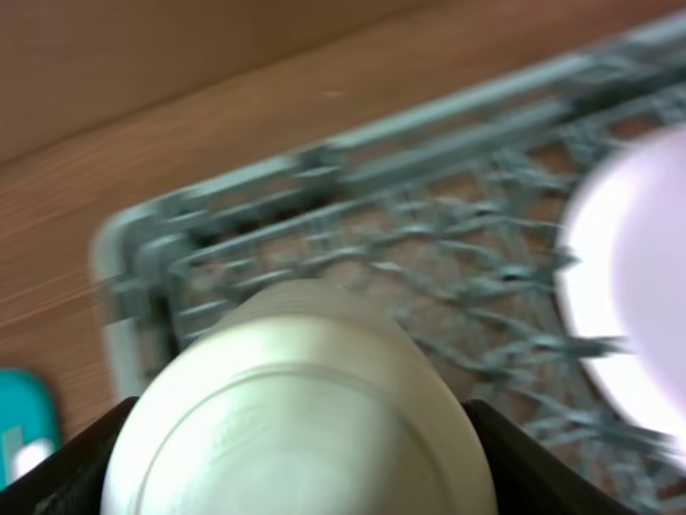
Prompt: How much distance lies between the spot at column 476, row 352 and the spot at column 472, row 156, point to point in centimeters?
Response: 14.7cm.

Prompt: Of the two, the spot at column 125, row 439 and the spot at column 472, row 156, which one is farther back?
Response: The spot at column 472, row 156.

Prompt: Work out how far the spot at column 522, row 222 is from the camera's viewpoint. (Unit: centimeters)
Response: 36.1cm.

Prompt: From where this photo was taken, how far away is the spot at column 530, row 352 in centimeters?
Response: 33.4cm.

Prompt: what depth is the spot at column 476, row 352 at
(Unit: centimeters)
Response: 34.0cm.

